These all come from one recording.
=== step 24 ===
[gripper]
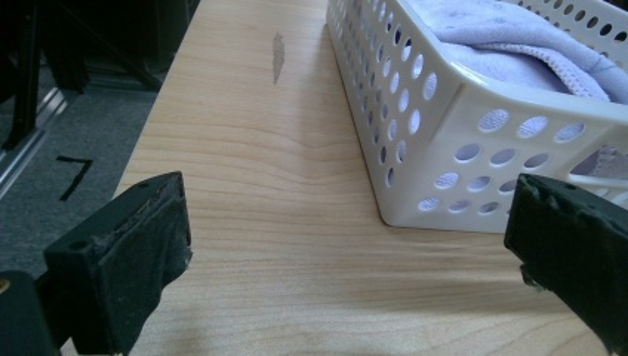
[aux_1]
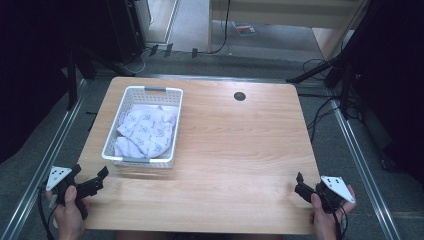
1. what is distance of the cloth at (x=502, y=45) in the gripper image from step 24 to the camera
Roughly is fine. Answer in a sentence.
The depth is 157 millimeters.
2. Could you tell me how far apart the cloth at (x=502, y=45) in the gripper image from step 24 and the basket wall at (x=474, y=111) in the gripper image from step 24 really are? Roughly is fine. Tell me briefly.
~83 millimeters
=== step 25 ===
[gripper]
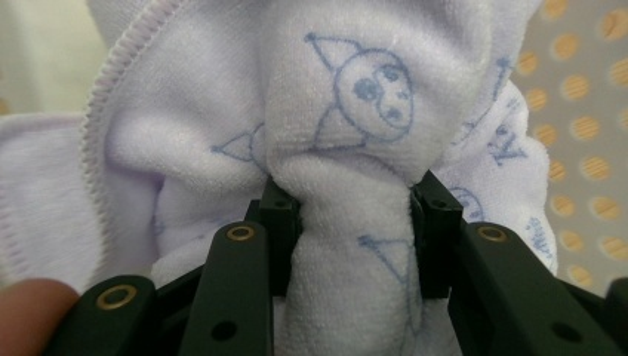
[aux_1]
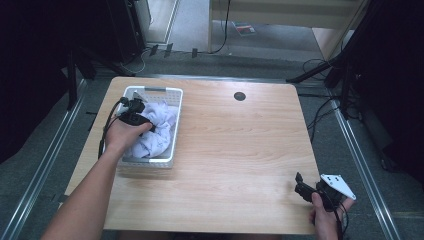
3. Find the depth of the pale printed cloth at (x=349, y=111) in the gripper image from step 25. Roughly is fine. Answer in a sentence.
It's about 80 millimeters away.
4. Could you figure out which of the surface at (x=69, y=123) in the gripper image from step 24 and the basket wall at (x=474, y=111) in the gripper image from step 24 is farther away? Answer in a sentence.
I'd go with the surface at (x=69, y=123) in the gripper image from step 24.
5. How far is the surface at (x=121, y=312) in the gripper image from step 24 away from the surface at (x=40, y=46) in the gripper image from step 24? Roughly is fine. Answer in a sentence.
That's roughly 1149 millimeters.
